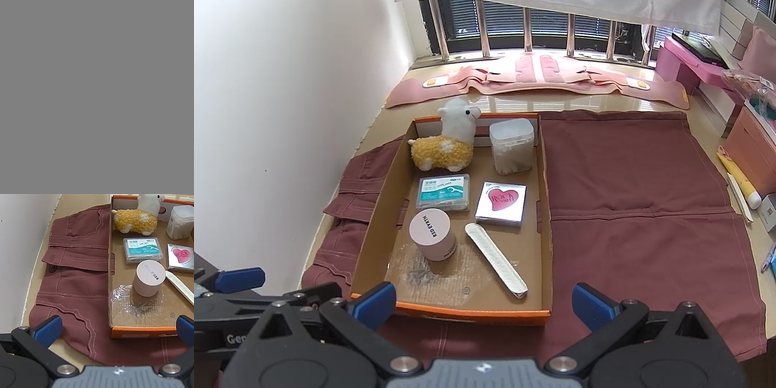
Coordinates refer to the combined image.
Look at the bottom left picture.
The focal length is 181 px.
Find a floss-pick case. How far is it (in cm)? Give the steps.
Pixel: (142, 250)
Edges: (124, 250), (160, 249)
Size in the image = √((160 − 124)² + (250 − 249)²) = 36 px
Physical size ≈ 8.0 cm
Depth = focal length × physical size / size in the image = 181 × 8.0 / 36 = 40.2 cm
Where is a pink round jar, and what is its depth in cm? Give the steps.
Pixel: (148, 278)
Edges: (144, 296), (154, 260)
Size in the image = √((154 − 144)² + (296 − 260)²) = 37 px
Physical size ≈ 7.1 cm
Depth = focal length × physical size / size in the image = 181 × 7.1 / 37 = 34.7 cm
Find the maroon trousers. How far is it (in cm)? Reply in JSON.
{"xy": [77, 279], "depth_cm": 35.4}
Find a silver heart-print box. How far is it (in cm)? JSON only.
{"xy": [181, 258], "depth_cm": 38.8}
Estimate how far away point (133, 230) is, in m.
0.415
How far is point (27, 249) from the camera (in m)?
0.352
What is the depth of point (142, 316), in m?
0.329
